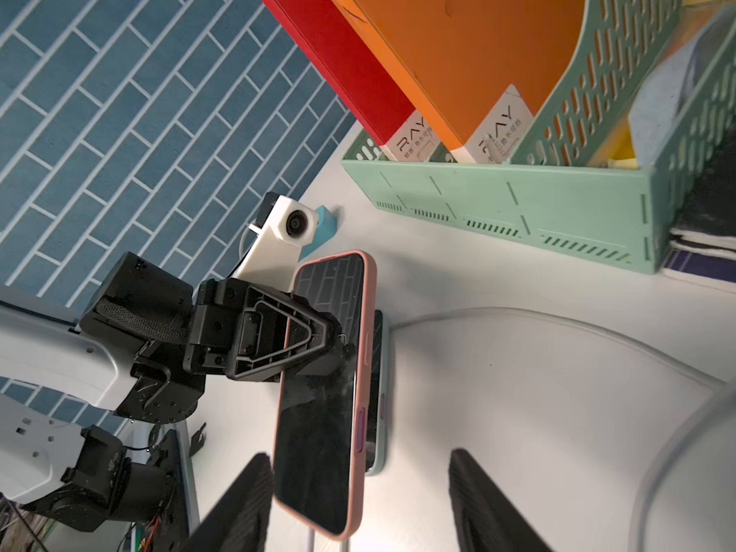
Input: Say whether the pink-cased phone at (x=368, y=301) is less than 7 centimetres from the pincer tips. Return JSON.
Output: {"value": false}
